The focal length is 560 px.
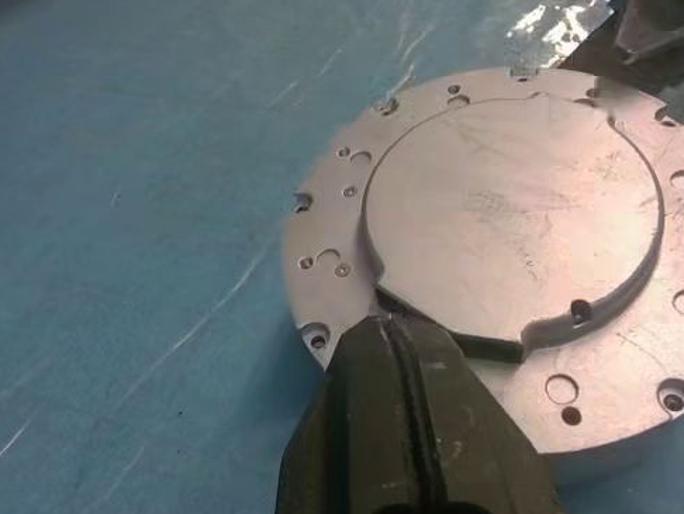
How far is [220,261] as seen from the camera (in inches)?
6.77

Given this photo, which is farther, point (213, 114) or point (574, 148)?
point (213, 114)

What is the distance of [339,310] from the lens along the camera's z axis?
114 mm

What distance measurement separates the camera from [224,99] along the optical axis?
25.1 centimetres

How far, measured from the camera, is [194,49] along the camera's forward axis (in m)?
0.295

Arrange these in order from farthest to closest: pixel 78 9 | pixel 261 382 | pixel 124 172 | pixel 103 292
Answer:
pixel 78 9, pixel 124 172, pixel 103 292, pixel 261 382

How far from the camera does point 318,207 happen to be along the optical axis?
0.437 ft

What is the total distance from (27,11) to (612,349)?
401 mm

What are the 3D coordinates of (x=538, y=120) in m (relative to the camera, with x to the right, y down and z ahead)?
(0.046, -0.032, 0.132)

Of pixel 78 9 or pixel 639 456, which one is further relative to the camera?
pixel 78 9

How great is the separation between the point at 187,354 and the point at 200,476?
0.036 m

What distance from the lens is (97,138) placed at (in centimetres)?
23.3

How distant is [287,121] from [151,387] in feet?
0.436

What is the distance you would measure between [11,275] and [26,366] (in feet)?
0.137

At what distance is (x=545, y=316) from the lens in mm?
100

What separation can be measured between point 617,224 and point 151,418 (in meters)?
0.113

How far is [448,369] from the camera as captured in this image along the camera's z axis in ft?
0.260

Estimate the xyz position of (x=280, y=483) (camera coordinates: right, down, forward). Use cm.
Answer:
(-0.7, 2.7, 6.4)

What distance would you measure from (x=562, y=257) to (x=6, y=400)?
138 millimetres

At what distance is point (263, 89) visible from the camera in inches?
10.07

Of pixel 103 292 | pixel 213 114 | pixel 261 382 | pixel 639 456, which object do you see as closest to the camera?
pixel 639 456

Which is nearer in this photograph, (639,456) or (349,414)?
(349,414)

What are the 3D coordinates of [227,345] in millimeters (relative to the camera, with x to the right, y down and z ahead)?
(-31, 24, 147)
